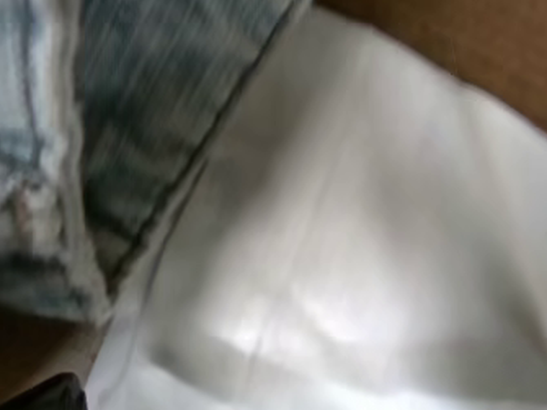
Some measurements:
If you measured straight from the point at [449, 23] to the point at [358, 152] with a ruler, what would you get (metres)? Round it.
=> 0.03 m.
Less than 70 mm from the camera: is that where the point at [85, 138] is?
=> No.
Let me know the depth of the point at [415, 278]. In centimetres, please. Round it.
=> 11 cm.
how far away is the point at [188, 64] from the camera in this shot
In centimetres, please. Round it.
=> 9 cm.
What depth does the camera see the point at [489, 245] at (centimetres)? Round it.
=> 11 cm.
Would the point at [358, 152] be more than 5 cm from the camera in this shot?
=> Yes.
